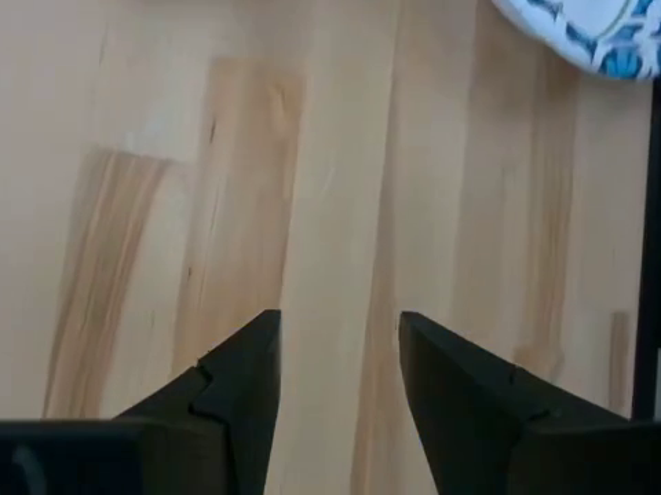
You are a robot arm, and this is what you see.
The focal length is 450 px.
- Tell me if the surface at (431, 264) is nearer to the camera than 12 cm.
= No.
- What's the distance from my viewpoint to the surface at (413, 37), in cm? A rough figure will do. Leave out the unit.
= 23
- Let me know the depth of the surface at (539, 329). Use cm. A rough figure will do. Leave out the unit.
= 26
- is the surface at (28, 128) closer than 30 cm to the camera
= Yes.
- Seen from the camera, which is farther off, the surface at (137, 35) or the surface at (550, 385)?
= surface at (137, 35)
